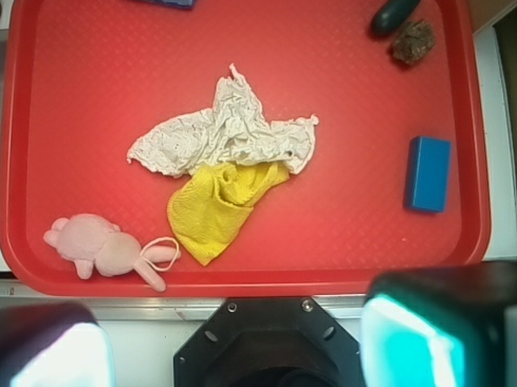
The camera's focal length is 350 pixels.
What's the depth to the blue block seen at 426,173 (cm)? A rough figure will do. 30 cm
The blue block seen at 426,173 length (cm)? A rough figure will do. 7 cm
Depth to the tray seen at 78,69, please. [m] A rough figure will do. 0.32 m
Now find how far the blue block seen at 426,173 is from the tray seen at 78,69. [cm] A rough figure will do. 33 cm
